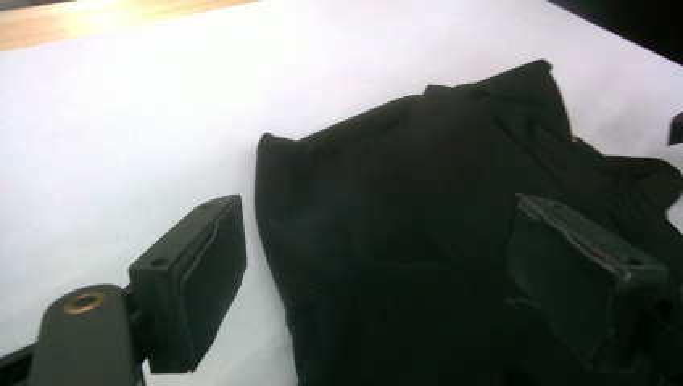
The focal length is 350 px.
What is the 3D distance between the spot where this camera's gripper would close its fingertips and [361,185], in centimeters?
9.6

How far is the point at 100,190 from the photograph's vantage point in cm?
18.6

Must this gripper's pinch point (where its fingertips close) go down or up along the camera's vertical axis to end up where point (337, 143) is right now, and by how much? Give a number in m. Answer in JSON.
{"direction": "up", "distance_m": 0.040}

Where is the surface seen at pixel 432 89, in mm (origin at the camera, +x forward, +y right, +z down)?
(282, 73, -84)

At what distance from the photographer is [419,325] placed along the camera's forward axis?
6.46 inches

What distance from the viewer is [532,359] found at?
0.161 metres

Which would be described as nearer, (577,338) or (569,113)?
(577,338)

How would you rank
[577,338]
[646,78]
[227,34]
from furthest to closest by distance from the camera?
[646,78] → [227,34] → [577,338]

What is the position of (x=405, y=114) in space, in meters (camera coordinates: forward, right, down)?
(0.256, 0.046, -0.057)

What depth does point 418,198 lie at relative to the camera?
20.9cm

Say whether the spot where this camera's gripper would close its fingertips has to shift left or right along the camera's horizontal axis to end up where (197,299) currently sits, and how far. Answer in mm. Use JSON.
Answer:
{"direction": "left", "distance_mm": 39}

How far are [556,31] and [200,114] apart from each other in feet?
1.306

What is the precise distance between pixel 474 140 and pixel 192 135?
18.8cm

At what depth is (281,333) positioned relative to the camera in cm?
15.6

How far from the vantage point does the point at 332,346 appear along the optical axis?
0.490 ft

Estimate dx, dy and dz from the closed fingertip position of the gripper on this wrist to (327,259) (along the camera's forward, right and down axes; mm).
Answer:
(64, -17, 26)

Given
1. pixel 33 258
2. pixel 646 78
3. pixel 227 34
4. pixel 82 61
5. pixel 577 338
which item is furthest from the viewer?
pixel 646 78

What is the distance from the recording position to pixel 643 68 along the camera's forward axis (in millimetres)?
370

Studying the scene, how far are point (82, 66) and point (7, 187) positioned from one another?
107mm

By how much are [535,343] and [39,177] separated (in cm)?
26.6

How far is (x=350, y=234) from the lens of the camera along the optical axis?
18.9 centimetres

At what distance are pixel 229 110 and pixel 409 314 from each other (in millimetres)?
173

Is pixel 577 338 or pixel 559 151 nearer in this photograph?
pixel 577 338

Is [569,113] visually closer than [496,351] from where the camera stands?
No

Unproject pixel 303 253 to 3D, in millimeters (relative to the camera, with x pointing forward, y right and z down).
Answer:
(178, -19, 31)

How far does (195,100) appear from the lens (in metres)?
0.238

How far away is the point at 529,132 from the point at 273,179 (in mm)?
193
